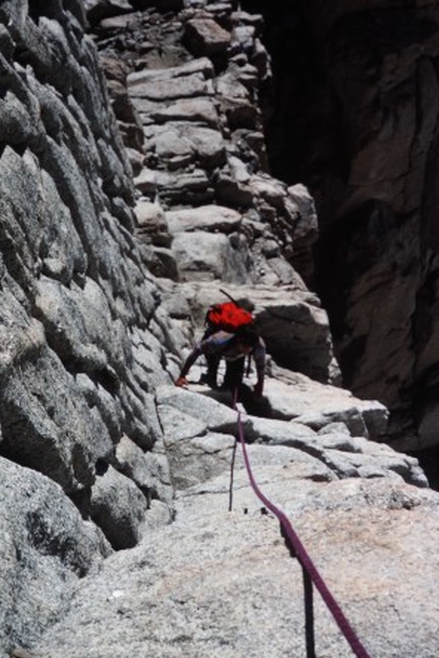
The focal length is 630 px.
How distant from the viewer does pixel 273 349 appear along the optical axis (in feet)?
48.2

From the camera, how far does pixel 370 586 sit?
3.25 m

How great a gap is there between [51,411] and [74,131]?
4647 millimetres

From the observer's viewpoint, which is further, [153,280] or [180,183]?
[180,183]

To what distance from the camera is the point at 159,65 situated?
24.6m

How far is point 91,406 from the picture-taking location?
5.57 meters

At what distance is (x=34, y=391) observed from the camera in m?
4.38

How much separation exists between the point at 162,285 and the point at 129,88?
11396 millimetres

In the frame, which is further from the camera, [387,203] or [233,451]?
[387,203]

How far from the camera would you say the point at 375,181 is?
78.6ft

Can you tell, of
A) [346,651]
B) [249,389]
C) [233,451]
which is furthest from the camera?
[249,389]

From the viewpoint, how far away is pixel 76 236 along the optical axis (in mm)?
6657

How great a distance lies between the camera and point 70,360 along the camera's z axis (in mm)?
5455

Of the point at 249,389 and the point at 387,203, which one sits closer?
the point at 249,389

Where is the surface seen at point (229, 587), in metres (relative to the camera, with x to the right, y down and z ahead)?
(0.05, 1.42, 3.44)

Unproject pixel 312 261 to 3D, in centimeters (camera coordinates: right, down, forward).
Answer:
(335, -243, 2273)

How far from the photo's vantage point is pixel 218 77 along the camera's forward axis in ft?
79.1

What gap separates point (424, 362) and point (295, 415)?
18.0 m

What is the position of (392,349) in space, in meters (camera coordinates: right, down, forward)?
(7.01, 0.81, 25.41)

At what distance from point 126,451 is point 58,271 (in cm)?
184

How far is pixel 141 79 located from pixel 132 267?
14.8m

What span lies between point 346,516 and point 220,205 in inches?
619

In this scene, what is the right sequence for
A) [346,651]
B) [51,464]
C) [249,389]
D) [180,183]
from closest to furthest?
[346,651] → [51,464] → [249,389] → [180,183]
